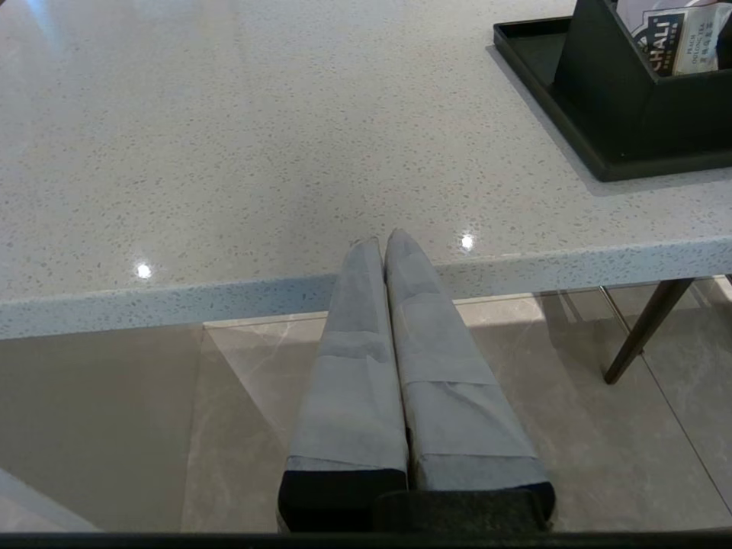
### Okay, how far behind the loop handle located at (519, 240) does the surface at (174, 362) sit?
I can't tell, because I don't see any loop handle.

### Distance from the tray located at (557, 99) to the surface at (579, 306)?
Straight-line distance, the surface at (579, 306) to the tray located at (557, 99): 107.2 centimeters.

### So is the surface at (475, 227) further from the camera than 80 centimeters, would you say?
no

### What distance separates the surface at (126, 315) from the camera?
Measured from the camera, the surface at (126, 315) is 32.8 centimeters away.

